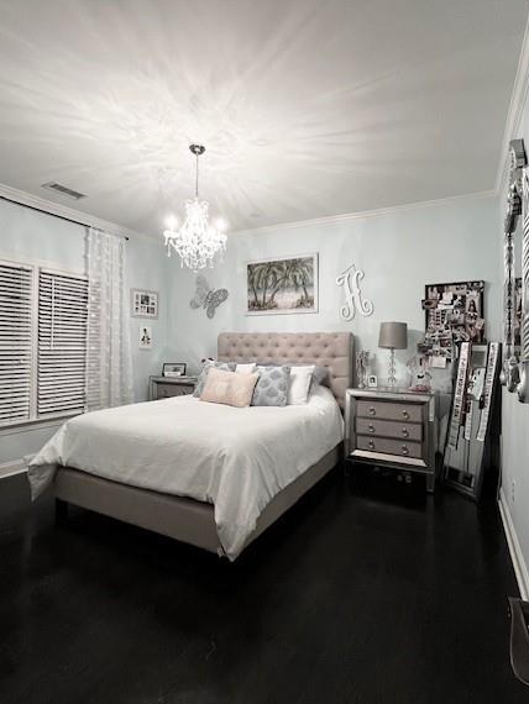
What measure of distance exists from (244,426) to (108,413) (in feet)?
3.65

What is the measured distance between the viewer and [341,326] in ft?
13.6

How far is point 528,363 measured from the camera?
5.54 ft

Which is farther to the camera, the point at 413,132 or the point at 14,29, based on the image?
the point at 413,132

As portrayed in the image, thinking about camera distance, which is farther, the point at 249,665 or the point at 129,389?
the point at 129,389

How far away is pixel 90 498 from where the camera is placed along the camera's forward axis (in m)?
2.51

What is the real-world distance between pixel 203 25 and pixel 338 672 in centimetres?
284

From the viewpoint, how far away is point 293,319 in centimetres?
441

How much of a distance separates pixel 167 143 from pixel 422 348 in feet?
9.62

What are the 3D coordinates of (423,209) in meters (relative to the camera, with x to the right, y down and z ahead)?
(1.65, -1.48, 3.72)

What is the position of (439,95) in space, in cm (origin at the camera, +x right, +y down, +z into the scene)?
(103, -151, 211)

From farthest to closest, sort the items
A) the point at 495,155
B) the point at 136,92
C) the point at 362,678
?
the point at 495,155 → the point at 136,92 → the point at 362,678

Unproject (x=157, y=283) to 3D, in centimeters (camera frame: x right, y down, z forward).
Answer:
(-148, -96, 514)

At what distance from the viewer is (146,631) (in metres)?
1.66

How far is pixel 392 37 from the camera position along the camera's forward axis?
5.65 ft

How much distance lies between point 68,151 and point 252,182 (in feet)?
4.78

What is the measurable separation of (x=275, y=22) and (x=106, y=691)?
9.34 ft

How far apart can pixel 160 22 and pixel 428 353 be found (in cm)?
329

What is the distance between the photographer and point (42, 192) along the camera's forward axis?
359cm

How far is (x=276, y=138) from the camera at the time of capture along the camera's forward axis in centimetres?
259

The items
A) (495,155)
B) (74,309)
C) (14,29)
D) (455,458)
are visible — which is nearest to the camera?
(14,29)

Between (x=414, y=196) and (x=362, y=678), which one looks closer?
(x=362, y=678)

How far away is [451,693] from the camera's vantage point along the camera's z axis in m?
1.33
